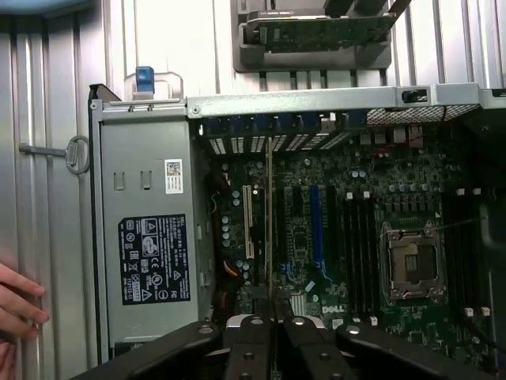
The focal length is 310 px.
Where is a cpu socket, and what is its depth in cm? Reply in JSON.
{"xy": [412, 263], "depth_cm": 37.7}
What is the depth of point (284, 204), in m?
0.38
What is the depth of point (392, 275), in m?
0.38
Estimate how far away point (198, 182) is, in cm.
27.0
